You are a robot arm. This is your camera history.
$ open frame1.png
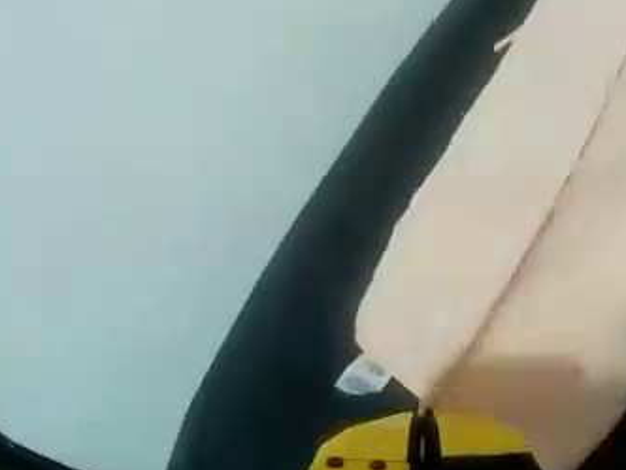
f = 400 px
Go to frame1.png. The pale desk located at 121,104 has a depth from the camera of 438 millimetres.
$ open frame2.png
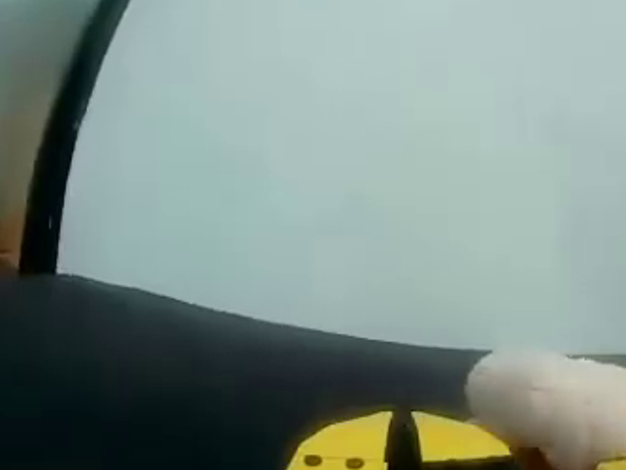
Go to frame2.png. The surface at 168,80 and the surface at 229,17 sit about 153 millimetres from each other.
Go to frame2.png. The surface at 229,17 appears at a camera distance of 644 millimetres.
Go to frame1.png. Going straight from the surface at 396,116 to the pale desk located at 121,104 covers 350 millimetres.
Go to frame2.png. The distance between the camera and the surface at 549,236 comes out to 598 millimetres.
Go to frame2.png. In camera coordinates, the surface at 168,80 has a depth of 649 millimetres.
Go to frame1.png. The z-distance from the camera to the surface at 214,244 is 529 millimetres.
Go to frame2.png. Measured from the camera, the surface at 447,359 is 514 millimetres away.
